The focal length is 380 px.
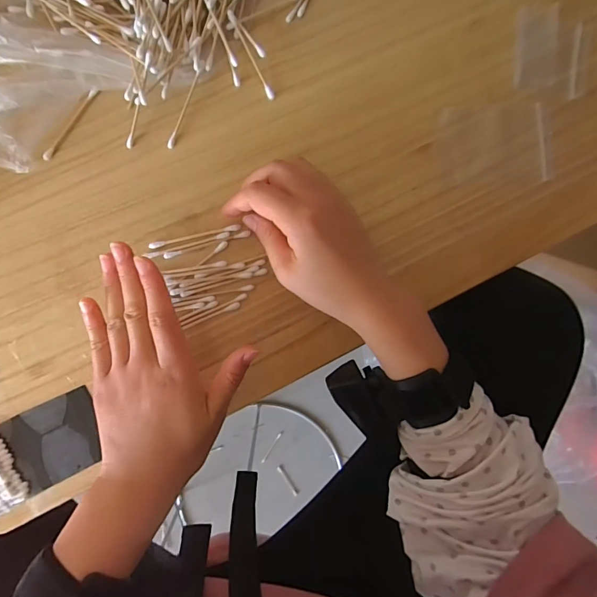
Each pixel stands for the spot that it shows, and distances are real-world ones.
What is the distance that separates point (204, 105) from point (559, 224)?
1.040 feet

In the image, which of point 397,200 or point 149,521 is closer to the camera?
point 149,521

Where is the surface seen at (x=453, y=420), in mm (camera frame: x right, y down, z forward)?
(100, 79, 254)

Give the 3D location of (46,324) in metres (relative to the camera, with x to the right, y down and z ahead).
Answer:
(-0.201, 0.020, 0.307)

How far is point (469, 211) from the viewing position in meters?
0.325

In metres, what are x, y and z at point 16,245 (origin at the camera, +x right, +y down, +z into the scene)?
(-0.224, -0.042, 0.302)

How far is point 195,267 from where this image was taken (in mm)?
309

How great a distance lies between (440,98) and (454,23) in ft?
0.213

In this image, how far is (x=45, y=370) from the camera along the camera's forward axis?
1.007 feet

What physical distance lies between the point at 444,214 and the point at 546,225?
89 millimetres

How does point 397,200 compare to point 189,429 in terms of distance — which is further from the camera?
point 397,200

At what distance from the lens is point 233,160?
1.024 feet

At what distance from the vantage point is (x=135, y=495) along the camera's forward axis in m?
0.252

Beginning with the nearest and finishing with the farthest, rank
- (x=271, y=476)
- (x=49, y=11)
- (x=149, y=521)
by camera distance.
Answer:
(x=149, y=521), (x=49, y=11), (x=271, y=476)

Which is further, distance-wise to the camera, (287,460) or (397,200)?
(287,460)

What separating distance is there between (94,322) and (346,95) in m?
0.265

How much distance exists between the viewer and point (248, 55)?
30.6 centimetres

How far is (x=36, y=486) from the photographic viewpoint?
12.18 inches

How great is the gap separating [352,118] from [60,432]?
0.348 metres

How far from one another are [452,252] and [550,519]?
196 millimetres

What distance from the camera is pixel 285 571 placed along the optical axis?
0.382 m

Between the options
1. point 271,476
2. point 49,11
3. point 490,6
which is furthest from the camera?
point 271,476

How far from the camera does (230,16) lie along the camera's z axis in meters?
0.295
